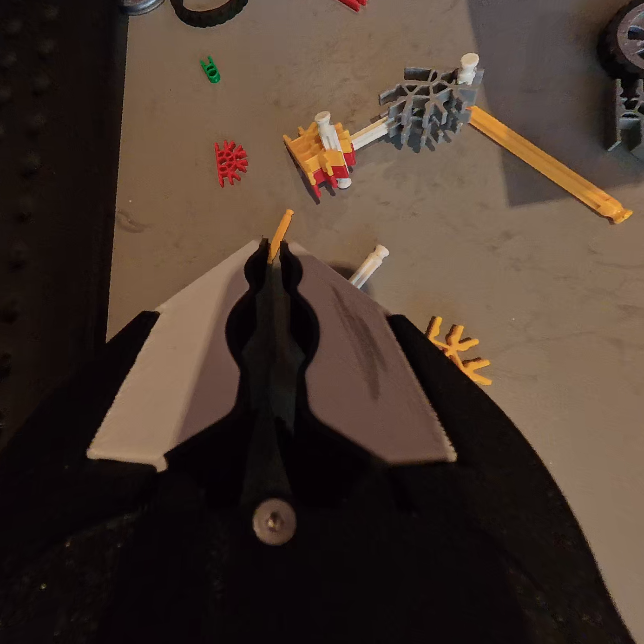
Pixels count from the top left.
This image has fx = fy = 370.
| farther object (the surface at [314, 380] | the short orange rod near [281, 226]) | the short orange rod near [281, 226] |
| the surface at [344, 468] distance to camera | 74 mm |
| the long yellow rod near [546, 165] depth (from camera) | 152 mm |
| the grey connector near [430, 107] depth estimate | 138 mm |
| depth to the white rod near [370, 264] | 148 mm |
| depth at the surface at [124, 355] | 79 mm |
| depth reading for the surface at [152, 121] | 174 mm |
